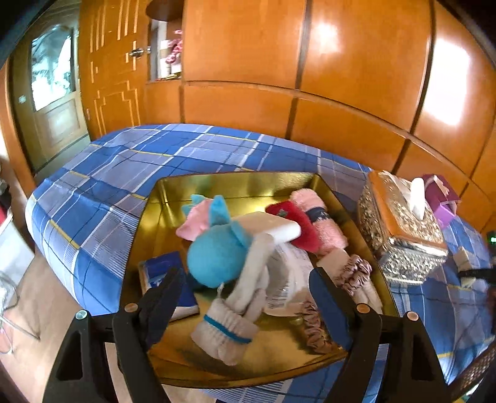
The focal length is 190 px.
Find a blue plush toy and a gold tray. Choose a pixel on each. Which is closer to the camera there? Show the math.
Blue plush toy: at (214, 257), depth ≈ 17.3 cm
Gold tray: at (248, 183), depth ≈ 31.8 cm
Comparison: 17.3 < 31.8
Closer: blue plush toy
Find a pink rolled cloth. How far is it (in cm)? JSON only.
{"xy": [322, 217], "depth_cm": 25.8}
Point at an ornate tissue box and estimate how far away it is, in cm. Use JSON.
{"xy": [400, 223], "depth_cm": 17.4}
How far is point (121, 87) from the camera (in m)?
0.917
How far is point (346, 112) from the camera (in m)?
0.439
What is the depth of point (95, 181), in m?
0.352
